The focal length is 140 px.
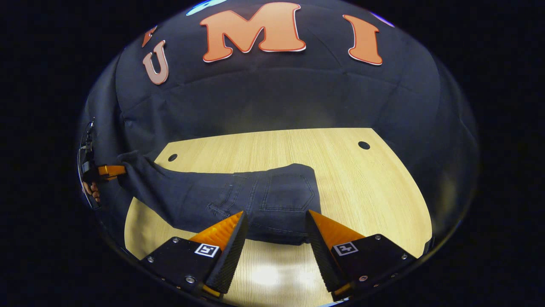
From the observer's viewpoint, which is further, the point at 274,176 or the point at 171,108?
the point at 171,108

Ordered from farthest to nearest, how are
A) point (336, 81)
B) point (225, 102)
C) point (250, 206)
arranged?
point (225, 102)
point (336, 81)
point (250, 206)

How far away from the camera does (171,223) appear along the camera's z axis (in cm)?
14.7

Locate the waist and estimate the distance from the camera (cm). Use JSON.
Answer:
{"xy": [285, 232], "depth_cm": 12.8}

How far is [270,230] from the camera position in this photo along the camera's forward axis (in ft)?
0.43

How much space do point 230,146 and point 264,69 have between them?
198 millimetres

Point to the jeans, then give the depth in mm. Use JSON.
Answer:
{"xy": [238, 196], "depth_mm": 168}

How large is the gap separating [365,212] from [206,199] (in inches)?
8.82

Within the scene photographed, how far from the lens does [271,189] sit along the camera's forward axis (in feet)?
0.54

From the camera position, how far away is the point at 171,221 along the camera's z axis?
14.9 centimetres

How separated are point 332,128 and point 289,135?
108mm

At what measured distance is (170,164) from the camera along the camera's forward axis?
28.2 cm

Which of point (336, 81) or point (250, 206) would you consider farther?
point (336, 81)

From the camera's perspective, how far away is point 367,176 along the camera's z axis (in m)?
0.18

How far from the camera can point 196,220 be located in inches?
5.95

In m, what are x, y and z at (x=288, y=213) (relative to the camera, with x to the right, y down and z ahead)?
(0.018, 0.071, 0.139)

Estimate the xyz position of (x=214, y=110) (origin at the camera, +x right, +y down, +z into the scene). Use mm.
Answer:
(-135, -122, 279)

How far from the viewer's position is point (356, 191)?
167 millimetres

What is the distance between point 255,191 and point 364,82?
0.30 meters
